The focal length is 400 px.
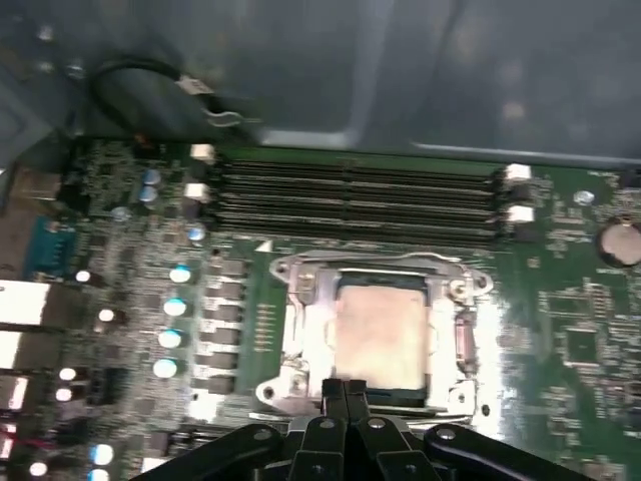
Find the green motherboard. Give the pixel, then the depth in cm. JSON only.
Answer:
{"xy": [561, 302], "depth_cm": 18.4}

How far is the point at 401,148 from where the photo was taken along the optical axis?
0.657ft

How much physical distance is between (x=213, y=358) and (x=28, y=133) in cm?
11.4

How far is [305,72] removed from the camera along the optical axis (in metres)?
0.15

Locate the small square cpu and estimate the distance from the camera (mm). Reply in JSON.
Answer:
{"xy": [381, 342], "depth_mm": 172}

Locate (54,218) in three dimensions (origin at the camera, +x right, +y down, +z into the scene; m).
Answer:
(-0.128, -0.013, 0.191)

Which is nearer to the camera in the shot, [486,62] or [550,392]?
[486,62]

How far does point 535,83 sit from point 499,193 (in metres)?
0.05

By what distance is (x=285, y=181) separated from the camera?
198 millimetres

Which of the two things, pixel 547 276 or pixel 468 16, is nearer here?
pixel 468 16

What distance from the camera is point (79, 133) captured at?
20.3 centimetres

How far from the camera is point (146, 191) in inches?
7.48

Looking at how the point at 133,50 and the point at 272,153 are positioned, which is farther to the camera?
the point at 272,153

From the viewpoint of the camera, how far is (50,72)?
14.9 cm

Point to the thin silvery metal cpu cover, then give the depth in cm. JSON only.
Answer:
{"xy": [301, 332], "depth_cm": 17.7}

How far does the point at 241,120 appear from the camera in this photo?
191 mm

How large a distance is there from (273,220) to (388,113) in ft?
0.24

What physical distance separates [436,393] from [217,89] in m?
0.16

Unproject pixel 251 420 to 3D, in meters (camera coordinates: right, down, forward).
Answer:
(-0.029, 0.076, 0.172)

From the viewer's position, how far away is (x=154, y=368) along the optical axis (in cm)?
17.7
